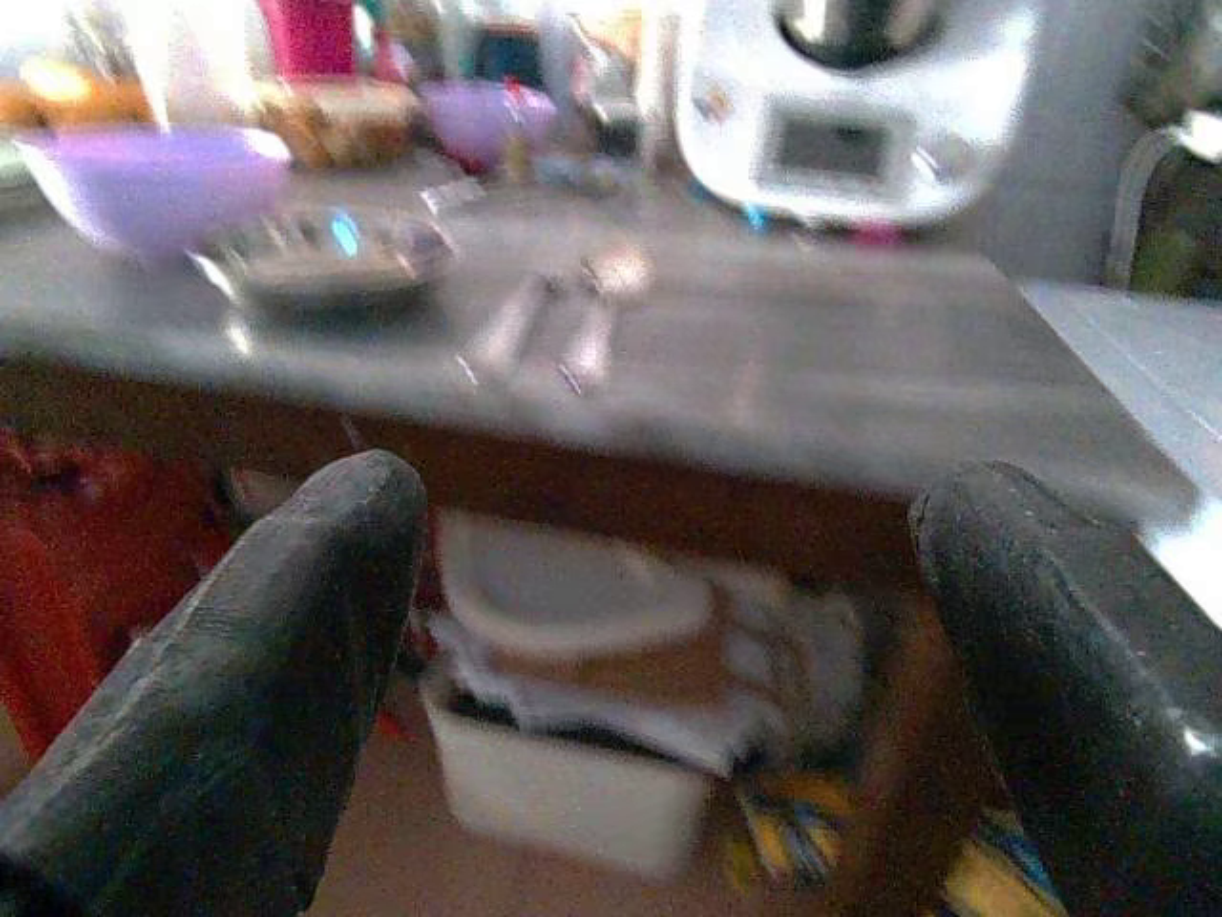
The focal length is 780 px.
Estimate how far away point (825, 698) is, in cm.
83.3
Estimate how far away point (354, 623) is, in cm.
7.6
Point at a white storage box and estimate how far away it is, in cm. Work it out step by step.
Pixel: (621, 810)
Edges: (437, 744), (696, 844)
Size in pixels = √((696 - 437)² + (844 - 744)²) = 278 px
Real size ≈ 30.7 cm
Depth = focal length · real size / size in pixels = 780 · 30.7 / 278 = 86.1 cm
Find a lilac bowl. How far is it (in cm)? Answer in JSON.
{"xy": [468, 109], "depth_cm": 75.9}
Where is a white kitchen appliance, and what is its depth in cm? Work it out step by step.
Pixel: (898, 138)
Edges: (676, 112), (1018, 112)
Size in pixels = 1018 - 676 = 342 px
Real size ≈ 27.6 cm
Depth = focal length · real size / size in pixels = 780 · 27.6 / 342 = 62.9 cm
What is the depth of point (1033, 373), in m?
0.403
